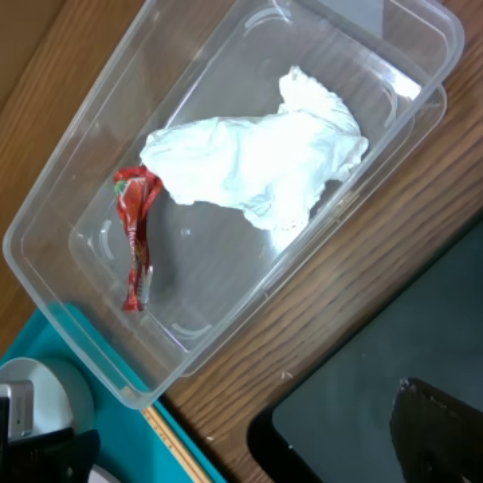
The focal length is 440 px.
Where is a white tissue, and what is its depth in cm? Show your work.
Pixel: (252, 165)
Endpoints: (177, 203), (354, 121)
Size in the image = √((354 − 177)² + (203 − 121)²) = 195 px
Physical size ≈ 15.9 cm
Depth = focal length × physical size / size in the image = 440 × 15.9 / 195 = 35.9 cm
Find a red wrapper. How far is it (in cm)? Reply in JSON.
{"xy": [138, 187], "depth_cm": 39.6}
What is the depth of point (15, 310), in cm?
51.1
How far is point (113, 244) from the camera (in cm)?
43.9
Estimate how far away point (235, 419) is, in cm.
39.3
